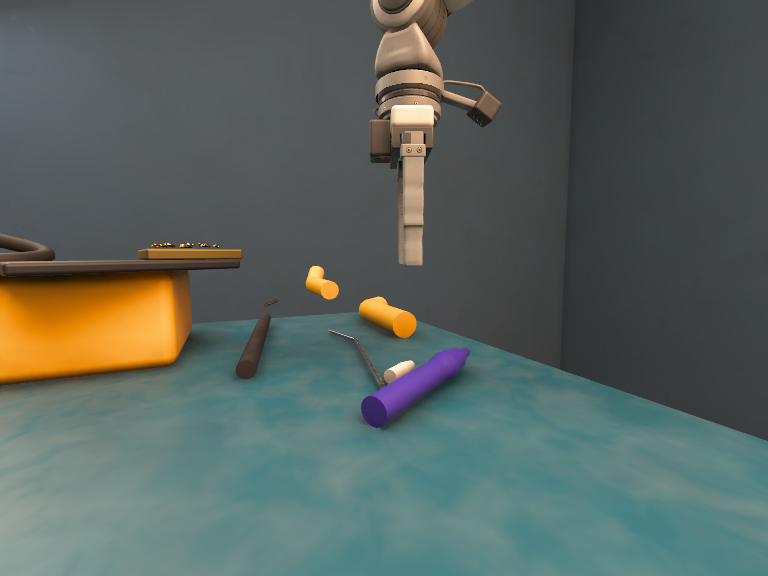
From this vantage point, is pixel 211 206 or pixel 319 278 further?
pixel 211 206

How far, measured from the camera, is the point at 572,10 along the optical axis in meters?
2.089

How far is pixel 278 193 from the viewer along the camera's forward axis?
1517 mm

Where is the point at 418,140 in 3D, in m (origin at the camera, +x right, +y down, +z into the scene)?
(0.031, -0.132, 0.317)

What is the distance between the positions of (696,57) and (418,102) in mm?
2019

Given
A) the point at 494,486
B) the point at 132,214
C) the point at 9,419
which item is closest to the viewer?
the point at 494,486

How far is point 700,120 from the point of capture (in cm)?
156.9

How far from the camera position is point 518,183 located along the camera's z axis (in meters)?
2.034

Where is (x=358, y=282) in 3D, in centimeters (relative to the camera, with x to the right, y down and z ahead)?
(-12.2, -2.6, 169.5)

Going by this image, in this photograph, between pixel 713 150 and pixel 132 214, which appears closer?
pixel 132 214

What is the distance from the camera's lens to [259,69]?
1.448 metres

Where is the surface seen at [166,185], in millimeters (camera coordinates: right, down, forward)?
(-829, -391, 1353)

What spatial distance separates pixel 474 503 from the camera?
197 mm

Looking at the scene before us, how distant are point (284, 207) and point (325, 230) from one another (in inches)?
7.94

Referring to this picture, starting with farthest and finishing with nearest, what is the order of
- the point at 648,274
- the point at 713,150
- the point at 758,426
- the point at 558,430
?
1. the point at 648,274
2. the point at 713,150
3. the point at 758,426
4. the point at 558,430

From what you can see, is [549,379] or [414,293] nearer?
[549,379]

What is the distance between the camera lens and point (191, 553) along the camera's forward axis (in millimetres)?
164

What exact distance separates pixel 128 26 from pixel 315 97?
68.2cm

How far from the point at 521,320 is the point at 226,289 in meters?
1.629

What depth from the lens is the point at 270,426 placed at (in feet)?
0.939

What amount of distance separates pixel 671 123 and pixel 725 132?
0.756ft

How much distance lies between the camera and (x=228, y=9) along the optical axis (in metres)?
1.387

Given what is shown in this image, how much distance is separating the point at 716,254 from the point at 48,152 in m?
2.623
